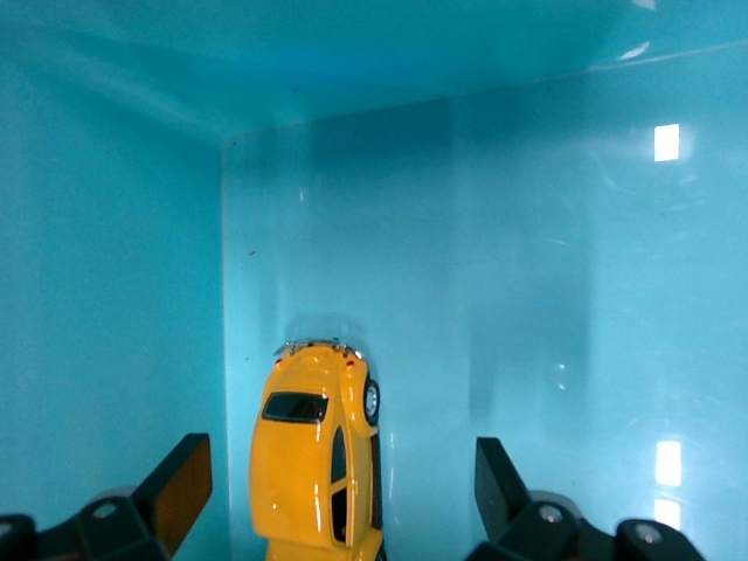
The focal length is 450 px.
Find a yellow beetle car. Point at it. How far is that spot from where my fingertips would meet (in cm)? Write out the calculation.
Where the fingertips would meet: pixel (347, 447), depth ≈ 16.4 cm
Yellow beetle car: pixel (310, 468), depth ≈ 16.1 cm
Forward = object depth - fingertip depth = 16.1 - 16.4 = -0.3 cm
Right of the fingertips ≈ -1.3 cm
Down from the fingertips ≈ 0.6 cm
Straight-line distance = √(forward² + right² + down²) = √((-0.3)² + (-1.3)² + 0.6²) = 1.5 cm
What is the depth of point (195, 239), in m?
0.202
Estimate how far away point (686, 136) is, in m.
0.150
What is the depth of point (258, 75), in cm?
16.5
